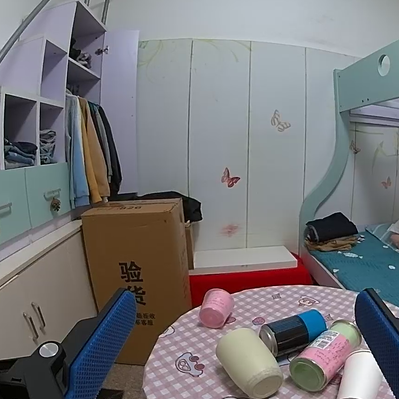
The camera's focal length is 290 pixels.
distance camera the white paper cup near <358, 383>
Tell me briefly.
Around 0.28 m.
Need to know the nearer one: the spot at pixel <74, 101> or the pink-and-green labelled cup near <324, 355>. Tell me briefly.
The nearer one is the pink-and-green labelled cup near <324, 355>.
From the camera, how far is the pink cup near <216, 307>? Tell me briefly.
That's 0.55 m.
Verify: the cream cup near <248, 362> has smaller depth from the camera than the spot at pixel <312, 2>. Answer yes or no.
yes
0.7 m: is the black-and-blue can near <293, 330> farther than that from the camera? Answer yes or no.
no
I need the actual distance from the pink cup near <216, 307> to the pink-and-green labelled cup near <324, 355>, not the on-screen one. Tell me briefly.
0.25 m
